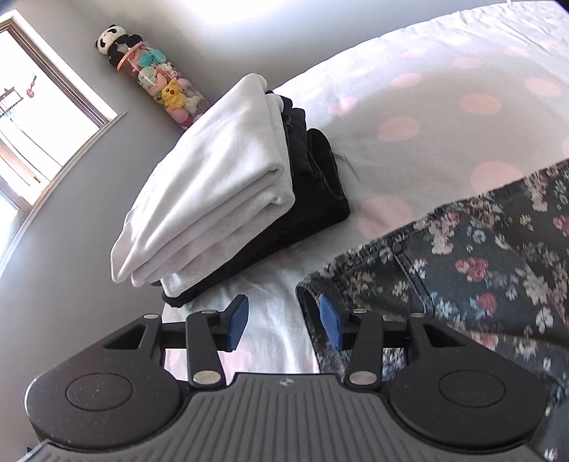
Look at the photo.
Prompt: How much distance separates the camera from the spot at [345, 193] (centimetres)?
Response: 36.1

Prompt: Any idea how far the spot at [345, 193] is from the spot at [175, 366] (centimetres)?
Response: 36.8

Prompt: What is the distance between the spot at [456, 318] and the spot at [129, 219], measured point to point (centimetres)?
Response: 40.5

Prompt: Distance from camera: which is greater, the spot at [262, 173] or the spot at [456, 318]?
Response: spot at [262, 173]

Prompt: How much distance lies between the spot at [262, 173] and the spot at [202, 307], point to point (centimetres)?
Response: 26.9

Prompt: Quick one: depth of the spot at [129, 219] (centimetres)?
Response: 33.6

